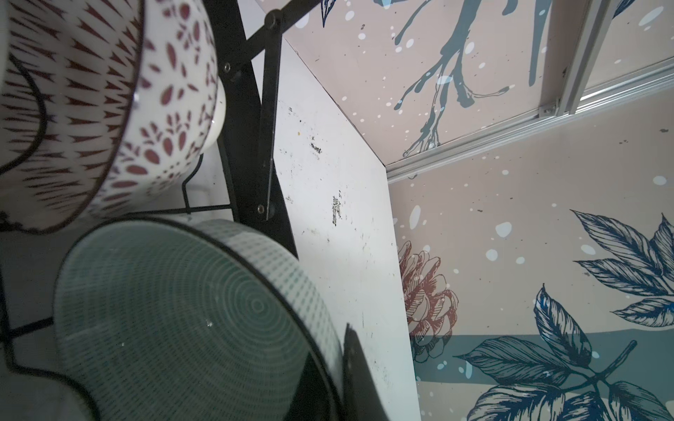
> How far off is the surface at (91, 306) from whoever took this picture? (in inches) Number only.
3.7
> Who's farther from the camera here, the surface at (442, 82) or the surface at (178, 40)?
surface at (442, 82)
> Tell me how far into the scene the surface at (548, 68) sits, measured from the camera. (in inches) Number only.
18.6
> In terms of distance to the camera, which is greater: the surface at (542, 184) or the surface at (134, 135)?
surface at (542, 184)
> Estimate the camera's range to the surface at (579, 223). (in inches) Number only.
18.5
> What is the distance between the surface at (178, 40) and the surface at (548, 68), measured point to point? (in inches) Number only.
25.9
